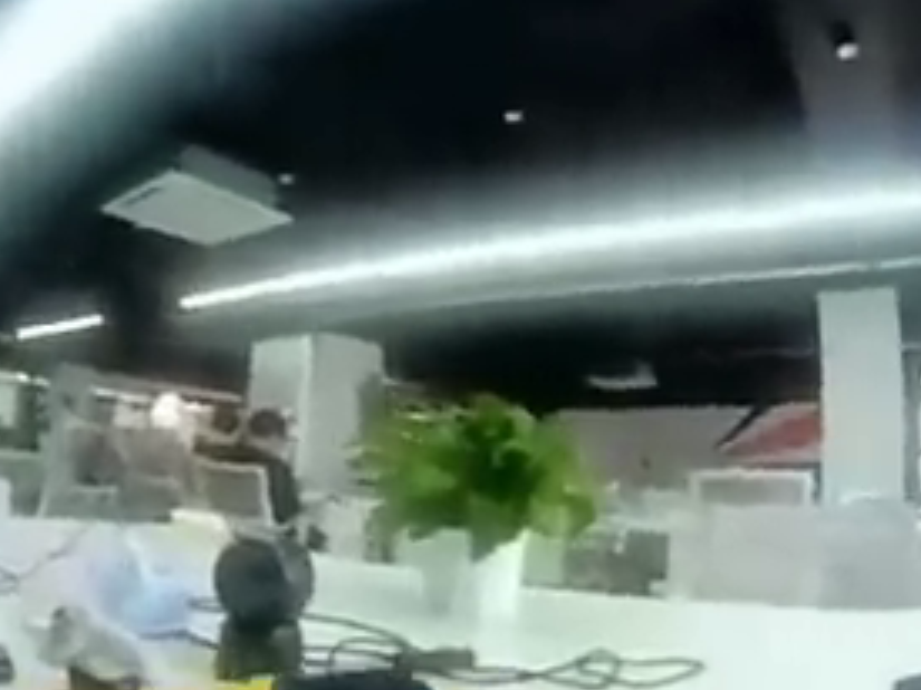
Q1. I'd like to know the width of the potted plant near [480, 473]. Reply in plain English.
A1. Somewhere near 0.262 m.

